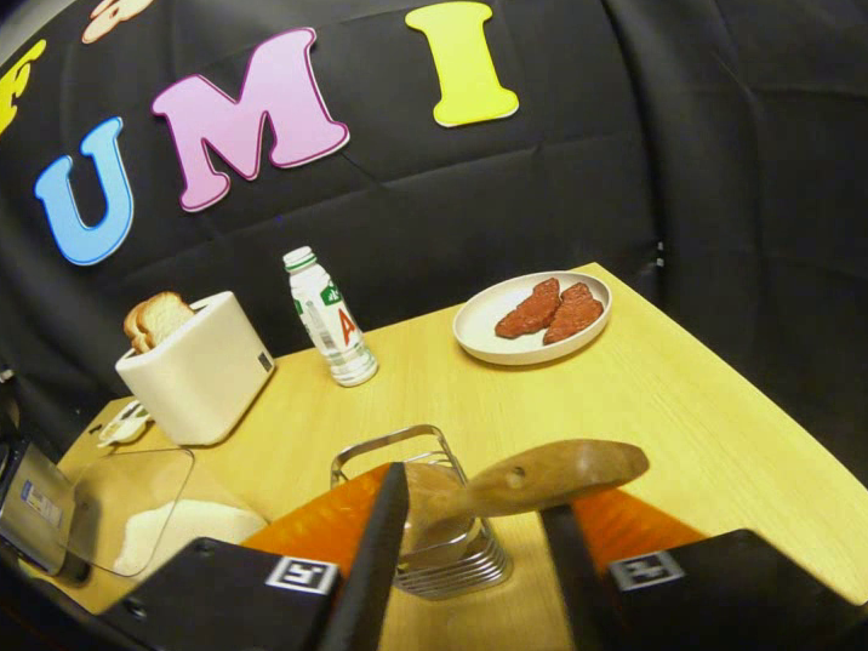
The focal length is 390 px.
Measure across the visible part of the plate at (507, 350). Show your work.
True span ≈ 20.5 cm
Opposite edges: (454, 336), (611, 301)
Span in pixels = √((611 - 454)² + (336 - 301)²) = 161 px
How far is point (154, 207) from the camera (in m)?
0.579
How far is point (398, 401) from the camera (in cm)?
43.4
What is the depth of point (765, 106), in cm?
44.5
